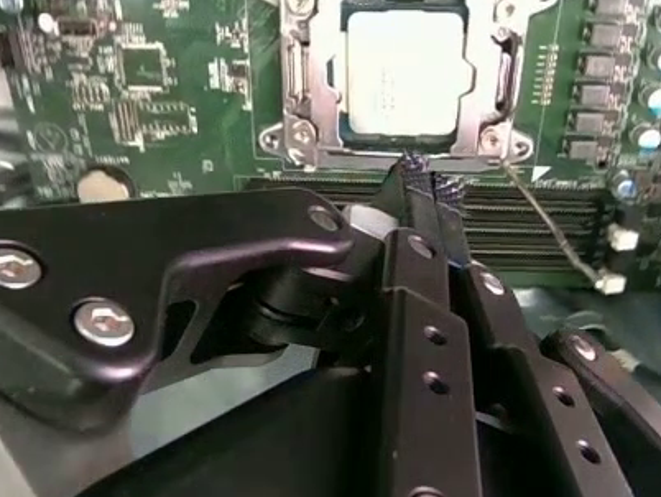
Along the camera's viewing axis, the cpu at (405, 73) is 22.2 centimetres out.
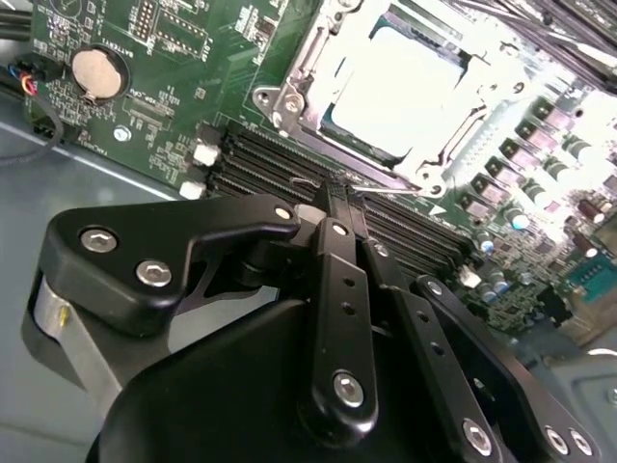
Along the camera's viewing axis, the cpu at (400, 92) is 15.7 centimetres out.
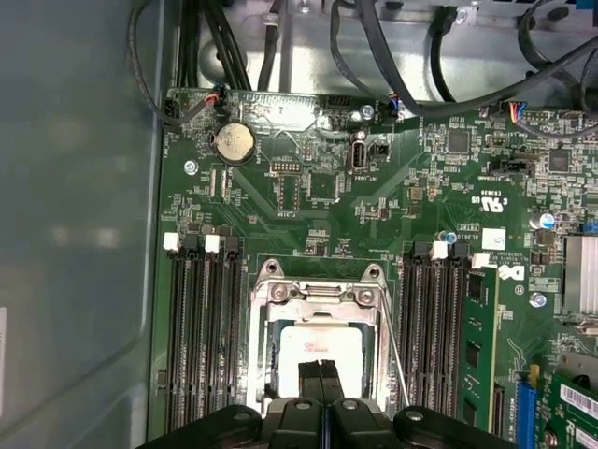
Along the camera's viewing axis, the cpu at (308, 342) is 19.2 centimetres out.
